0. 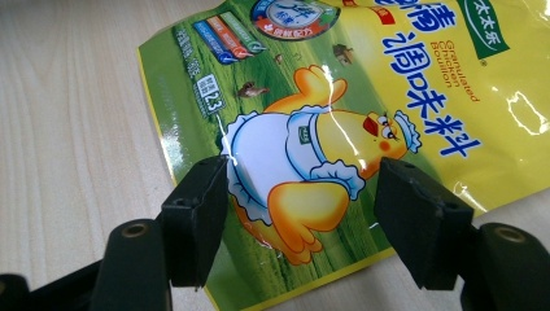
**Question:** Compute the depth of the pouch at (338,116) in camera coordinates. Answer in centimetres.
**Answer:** 11.1cm.

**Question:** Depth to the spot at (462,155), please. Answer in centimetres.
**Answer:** 11.0cm.

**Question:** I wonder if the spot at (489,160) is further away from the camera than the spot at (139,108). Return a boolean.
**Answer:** False

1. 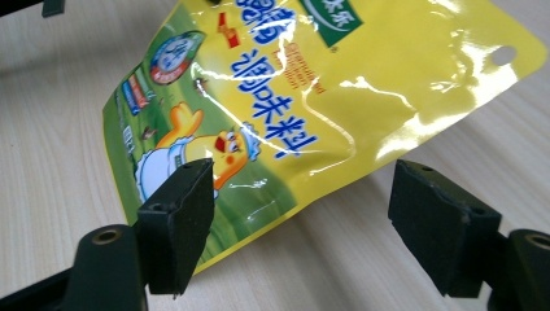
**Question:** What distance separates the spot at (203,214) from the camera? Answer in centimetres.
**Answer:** 8.5cm.

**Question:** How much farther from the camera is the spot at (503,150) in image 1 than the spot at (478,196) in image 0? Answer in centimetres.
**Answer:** 7.1cm.

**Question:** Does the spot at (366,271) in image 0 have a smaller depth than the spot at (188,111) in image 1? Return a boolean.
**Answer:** True

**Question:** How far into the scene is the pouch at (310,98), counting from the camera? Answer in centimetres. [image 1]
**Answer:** 13.0cm.

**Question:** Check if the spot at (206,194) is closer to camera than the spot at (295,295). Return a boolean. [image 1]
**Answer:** True

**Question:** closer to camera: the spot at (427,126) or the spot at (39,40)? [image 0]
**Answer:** The spot at (427,126).

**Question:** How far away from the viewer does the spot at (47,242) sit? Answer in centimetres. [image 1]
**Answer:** 17.9cm.

